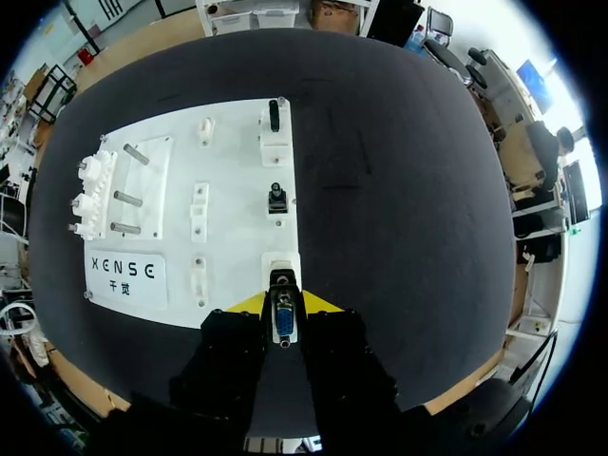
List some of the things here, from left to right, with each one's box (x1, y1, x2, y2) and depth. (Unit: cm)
1. white assembly board: [84, 99, 301, 328]; 17.9 cm
2. metal peg: [110, 222, 142, 235]; 13.8 cm
3. metal peg: [113, 191, 142, 207]; 15.6 cm
4. metal peg: [124, 143, 149, 165]; 15.1 cm
5. white plastic holder: [190, 182, 209, 242]; 17.9 cm
6. white plastic holder: [191, 256, 209, 309]; 17.3 cm
7. white plastic holder: [199, 118, 215, 148]; 18.2 cm
8. white plastic holder: [259, 97, 294, 167]; 17.7 cm

